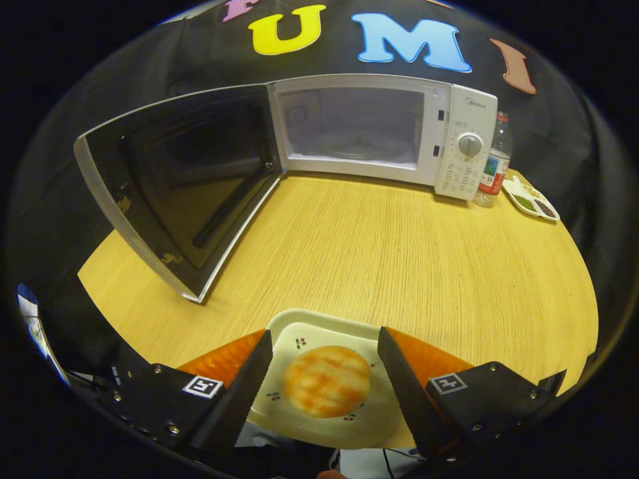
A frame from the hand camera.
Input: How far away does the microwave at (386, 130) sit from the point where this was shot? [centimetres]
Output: 32.6cm
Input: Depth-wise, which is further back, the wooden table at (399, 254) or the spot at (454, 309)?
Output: the wooden table at (399, 254)
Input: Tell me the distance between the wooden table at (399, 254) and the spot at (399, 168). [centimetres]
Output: 18.0cm
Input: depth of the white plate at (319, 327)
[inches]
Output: 8.1in
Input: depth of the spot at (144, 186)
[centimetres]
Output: 14.2cm
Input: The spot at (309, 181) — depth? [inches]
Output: 17.1in
